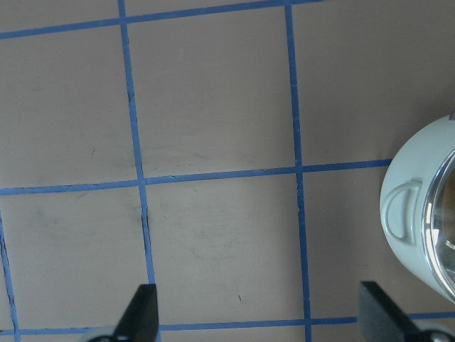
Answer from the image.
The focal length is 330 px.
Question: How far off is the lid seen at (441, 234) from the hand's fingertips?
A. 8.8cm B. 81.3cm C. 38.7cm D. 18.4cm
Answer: C

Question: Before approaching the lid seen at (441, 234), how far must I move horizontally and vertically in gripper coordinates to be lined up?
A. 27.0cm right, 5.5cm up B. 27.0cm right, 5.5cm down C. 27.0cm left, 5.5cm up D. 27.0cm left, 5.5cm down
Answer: B

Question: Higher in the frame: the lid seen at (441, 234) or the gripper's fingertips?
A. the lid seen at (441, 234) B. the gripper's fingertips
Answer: A

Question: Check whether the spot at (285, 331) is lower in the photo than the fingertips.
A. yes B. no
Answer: A

